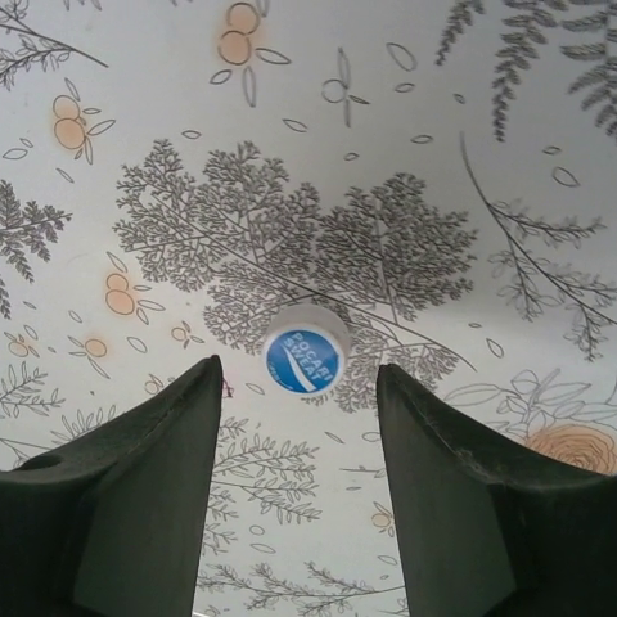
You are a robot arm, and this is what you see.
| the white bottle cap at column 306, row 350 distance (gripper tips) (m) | 0.02 |
